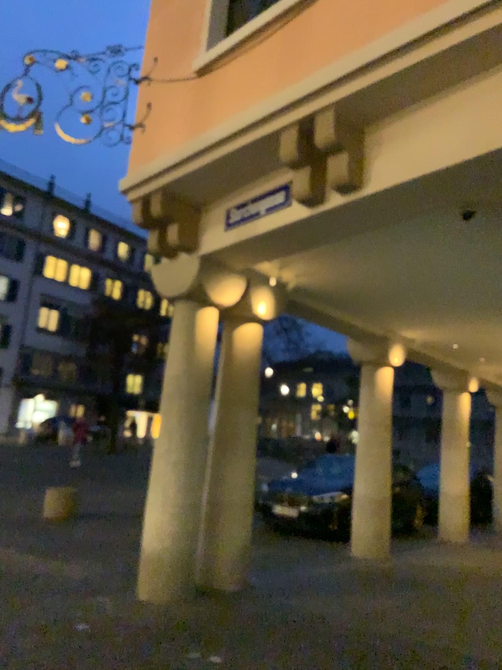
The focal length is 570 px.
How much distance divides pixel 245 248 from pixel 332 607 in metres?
3.11

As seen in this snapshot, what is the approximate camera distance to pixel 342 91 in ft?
11.2

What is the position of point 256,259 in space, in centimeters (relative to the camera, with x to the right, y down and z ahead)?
(5, -60, 493)

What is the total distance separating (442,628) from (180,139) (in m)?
4.48

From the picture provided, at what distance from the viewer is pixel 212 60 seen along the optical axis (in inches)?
187

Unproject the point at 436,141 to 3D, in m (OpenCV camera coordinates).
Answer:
(1.09, -1.09, 3.30)

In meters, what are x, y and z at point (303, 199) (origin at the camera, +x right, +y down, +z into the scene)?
(0.37, -0.90, 3.96)

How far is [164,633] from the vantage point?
13.0ft

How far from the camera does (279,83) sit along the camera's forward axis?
12.8 ft

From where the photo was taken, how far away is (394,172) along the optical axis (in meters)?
3.48

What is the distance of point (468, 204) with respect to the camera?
3.72 m

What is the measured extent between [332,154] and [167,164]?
5.50 feet

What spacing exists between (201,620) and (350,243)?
3147 mm

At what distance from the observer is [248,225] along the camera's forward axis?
4598 millimetres

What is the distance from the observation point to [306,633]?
13.6 ft

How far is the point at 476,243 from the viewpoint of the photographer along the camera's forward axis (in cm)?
448

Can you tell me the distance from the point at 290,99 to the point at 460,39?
112 cm
